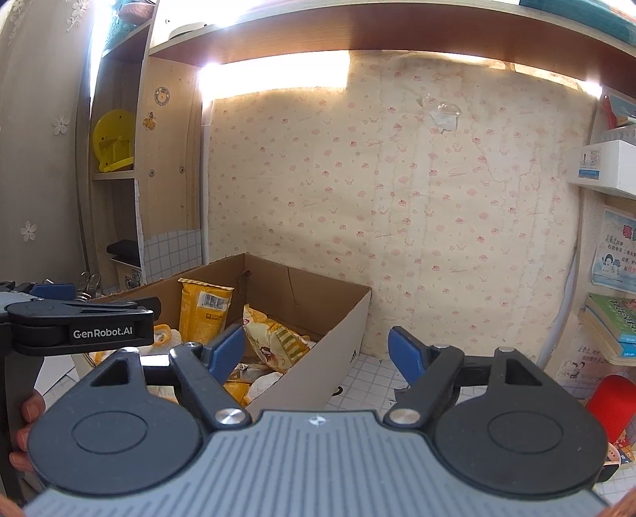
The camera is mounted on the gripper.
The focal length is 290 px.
- What's the depth of the surface at (318,24) in this frame?
- 0.242 m
- Find the depth of the surface at (493,156).
- 0.287 m
- I need the actual distance from the surface at (253,409) to the surface at (188,183), not the on-screen one.
- 0.393 m
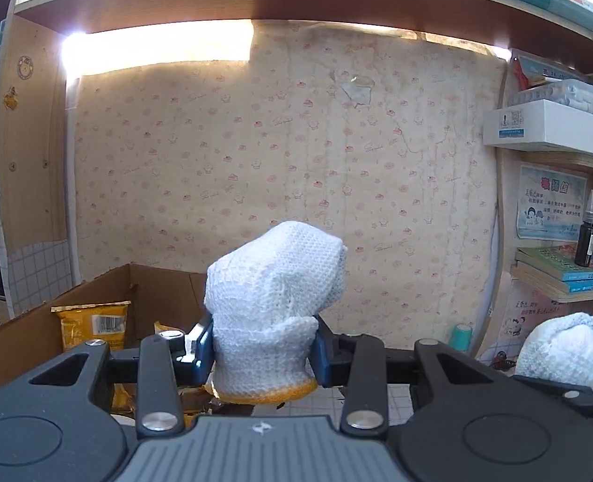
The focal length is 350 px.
- What's the depth of the surface at (544,312) in this frame?
- 0.413 m
- Find the depth of the surface at (63,69).
- 0.351 m
- I need the actual distance from the surface at (480,313) to the surface at (263,101), not the on-screen one.
- 0.399 m
